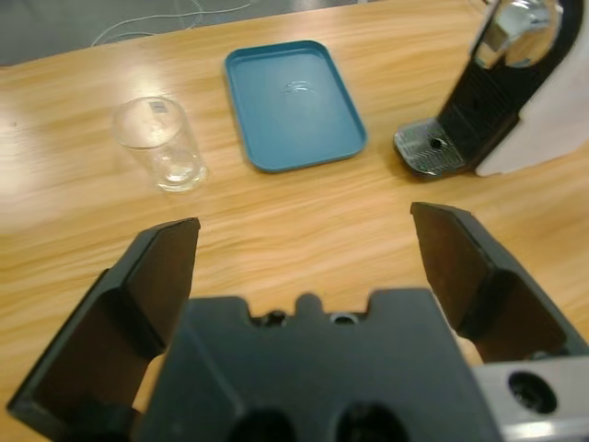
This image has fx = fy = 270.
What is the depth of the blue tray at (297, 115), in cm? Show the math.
Physical span ≈ 16.9 cm
Edges: (236, 115), (346, 92)
Span in the image = √((346 - 236)² + (115 - 92)²) = 112 px
Distance = focal length · physical span / span in the image = 270 · 16.9 / 112 = 40.7 cm
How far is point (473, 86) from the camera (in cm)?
30.2
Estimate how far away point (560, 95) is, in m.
0.246
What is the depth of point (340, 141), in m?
0.382
